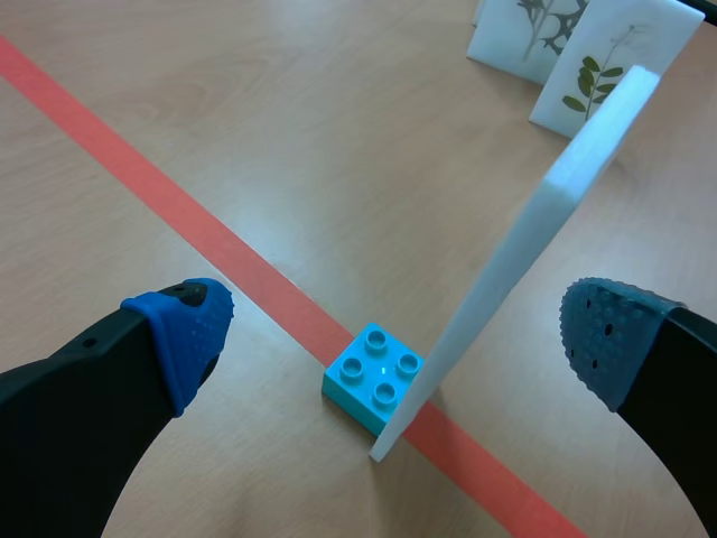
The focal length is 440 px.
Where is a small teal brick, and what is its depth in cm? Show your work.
Pixel: (366, 381)
Opposite edges: (346, 410), (400, 342)
Size in the image = √((400 - 346)² + (410 - 342)²) = 87 px
Real size ≈ 3.5 cm
Depth = focal length × real size / size in the image = 440 × 3.5 / 87 = 17.7 cm
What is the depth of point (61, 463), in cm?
6.6
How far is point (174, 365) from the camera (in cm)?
9.2
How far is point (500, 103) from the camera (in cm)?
31.7
